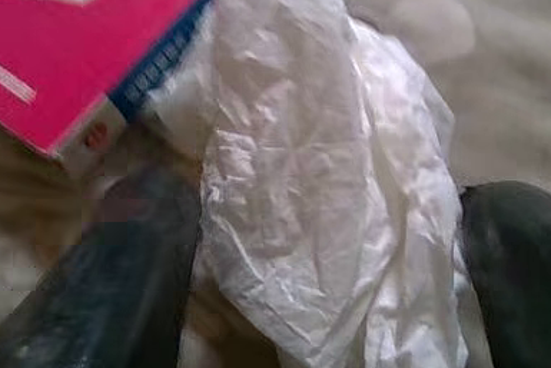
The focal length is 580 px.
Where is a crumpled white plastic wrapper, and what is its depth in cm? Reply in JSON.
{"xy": [325, 219], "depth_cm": 9.5}
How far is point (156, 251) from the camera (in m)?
0.073
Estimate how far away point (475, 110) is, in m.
0.137
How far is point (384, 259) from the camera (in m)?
0.093
